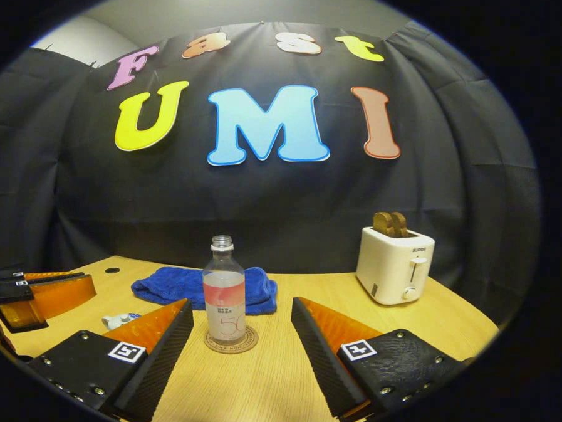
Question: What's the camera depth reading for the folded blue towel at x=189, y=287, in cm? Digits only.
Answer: 38.8

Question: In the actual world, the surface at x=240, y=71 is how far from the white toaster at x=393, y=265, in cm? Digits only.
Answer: 80.1

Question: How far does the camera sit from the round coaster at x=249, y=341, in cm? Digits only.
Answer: 25.4

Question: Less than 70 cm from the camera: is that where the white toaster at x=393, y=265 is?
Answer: yes

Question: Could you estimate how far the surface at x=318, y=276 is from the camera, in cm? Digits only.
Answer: 56.5

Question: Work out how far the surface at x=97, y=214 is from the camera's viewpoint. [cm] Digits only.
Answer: 58.1

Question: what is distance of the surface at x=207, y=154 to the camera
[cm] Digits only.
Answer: 56.1

